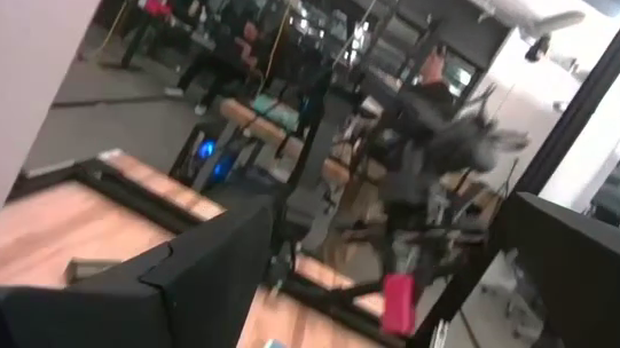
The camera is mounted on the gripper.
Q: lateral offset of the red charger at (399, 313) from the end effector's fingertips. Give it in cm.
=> right by 2.7 cm
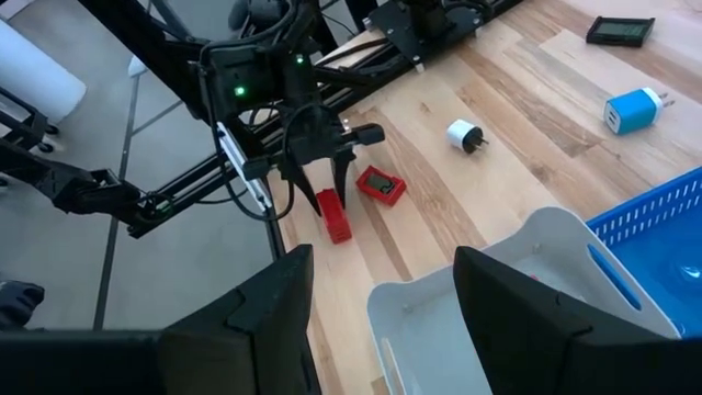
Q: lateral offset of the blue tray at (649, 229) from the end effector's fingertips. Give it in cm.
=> right by 26.8 cm
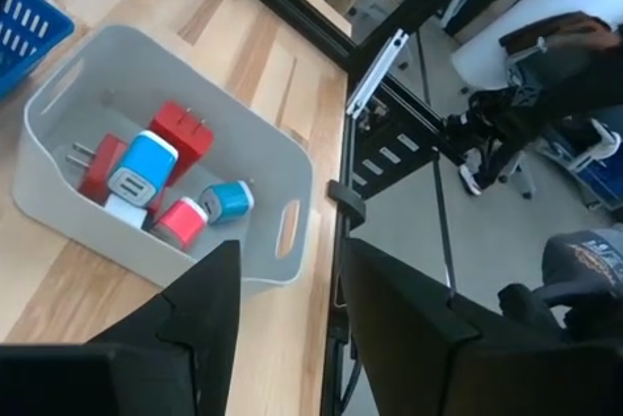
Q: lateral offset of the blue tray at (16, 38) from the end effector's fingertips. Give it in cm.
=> left by 19.6 cm
